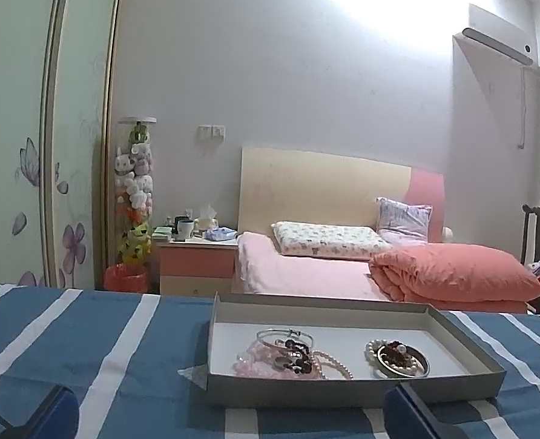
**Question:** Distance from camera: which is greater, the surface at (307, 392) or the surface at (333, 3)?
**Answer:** The surface at (333, 3).

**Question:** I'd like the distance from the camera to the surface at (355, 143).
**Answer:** 8.1 ft.

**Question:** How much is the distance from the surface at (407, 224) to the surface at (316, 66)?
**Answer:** 3.9 ft.

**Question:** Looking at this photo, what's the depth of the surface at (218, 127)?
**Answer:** 7.6 ft.

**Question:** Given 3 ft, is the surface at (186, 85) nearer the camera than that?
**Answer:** Nope.

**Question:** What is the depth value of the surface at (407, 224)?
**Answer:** 7.8 ft.

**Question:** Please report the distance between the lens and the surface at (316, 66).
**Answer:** 7.7 ft.

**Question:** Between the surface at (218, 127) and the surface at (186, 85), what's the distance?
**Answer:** 1.2 ft.

